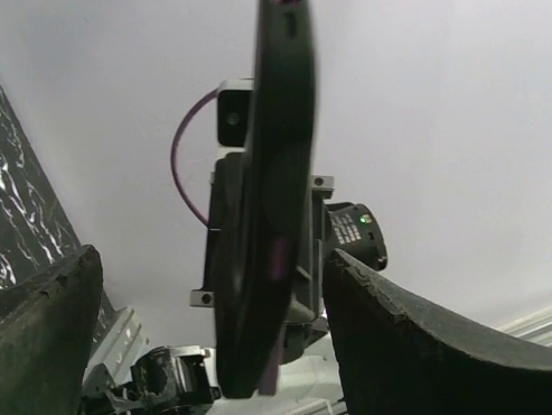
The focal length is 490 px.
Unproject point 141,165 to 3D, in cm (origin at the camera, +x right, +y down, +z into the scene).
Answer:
(-21.5, -6.7, 75.6)

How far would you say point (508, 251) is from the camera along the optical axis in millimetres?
825

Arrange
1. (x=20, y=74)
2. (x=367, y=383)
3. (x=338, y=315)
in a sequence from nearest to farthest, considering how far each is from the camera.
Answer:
1. (x=367, y=383)
2. (x=338, y=315)
3. (x=20, y=74)

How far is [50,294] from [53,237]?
60.1cm

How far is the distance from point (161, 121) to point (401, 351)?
0.71m

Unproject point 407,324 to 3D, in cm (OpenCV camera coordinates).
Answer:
(2.3, 2.1, 9.0)

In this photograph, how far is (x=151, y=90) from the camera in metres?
0.74

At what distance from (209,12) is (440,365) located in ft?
2.43

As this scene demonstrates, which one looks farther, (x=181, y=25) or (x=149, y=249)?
(x=149, y=249)

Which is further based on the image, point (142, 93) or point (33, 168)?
point (142, 93)

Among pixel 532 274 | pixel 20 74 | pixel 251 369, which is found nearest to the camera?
pixel 251 369

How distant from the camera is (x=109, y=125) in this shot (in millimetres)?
741

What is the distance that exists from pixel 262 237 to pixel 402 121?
68.8cm

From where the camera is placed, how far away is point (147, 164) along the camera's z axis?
0.76 meters

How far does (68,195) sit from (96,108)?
14.6 centimetres

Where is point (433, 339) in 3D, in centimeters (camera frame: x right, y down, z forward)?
(2.6, 2.2, 8.3)

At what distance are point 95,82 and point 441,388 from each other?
0.76 meters

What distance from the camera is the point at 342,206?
399 mm

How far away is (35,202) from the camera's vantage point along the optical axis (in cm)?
62.8

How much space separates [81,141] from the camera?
29.12 inches

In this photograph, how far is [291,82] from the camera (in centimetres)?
10.6

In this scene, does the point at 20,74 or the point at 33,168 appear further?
the point at 20,74

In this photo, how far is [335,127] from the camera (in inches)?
30.13
